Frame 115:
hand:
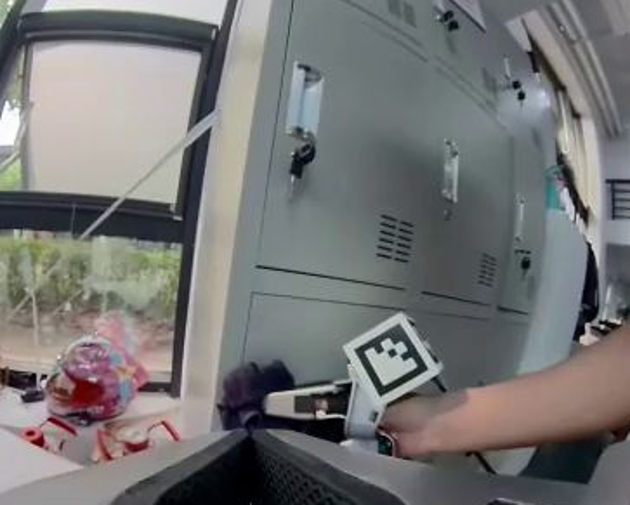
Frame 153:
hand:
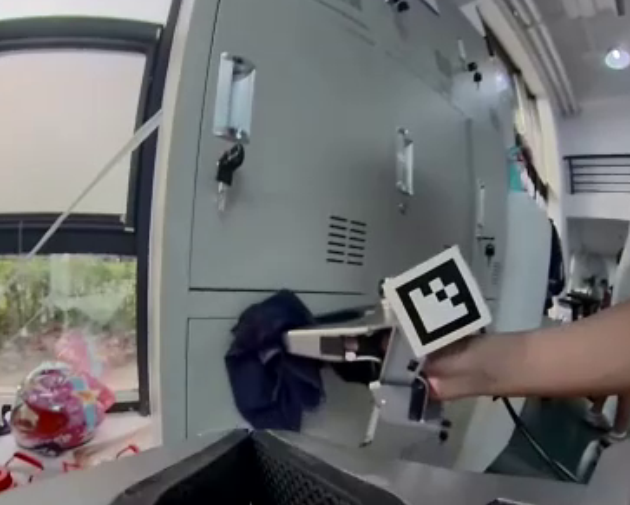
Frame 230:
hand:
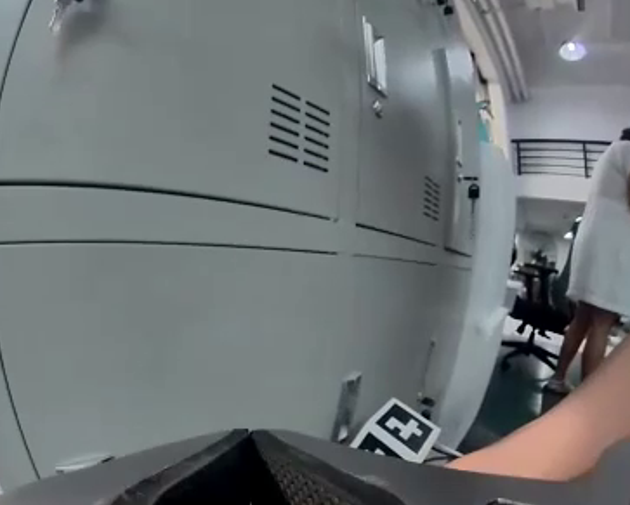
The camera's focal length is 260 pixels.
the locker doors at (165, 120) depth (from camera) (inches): 5.5
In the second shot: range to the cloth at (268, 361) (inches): 10.2
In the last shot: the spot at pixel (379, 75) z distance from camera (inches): 12.6
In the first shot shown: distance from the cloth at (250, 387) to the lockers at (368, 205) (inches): 11.4
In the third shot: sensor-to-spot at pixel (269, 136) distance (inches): 7.9
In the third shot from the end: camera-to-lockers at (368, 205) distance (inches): 15.2
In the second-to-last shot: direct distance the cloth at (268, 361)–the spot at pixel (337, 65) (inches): 16.7
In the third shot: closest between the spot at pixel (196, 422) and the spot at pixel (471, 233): spot at pixel (196, 422)
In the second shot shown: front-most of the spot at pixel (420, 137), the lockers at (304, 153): lockers at (304, 153)
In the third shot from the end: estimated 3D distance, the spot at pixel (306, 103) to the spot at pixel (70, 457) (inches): 37.2
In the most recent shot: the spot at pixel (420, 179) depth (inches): 16.3
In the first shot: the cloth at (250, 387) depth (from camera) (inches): 10.7
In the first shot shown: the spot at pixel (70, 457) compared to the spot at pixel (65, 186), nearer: spot at pixel (70, 457)
